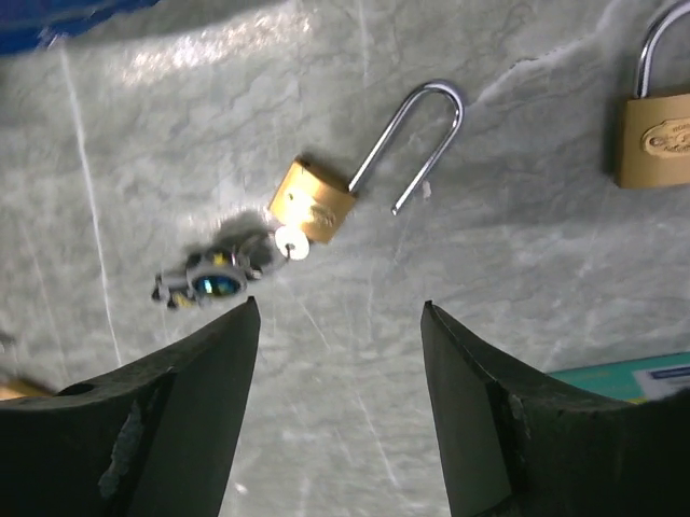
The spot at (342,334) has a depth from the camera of 22 centimetres.
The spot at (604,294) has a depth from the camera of 18 centimetres.
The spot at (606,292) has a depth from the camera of 18 centimetres.
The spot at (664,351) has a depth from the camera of 19 centimetres.
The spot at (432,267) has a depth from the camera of 19 centimetres.
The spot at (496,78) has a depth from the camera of 15 centimetres.
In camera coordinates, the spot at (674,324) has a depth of 19 centimetres.
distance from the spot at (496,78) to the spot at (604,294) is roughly 11 centimetres
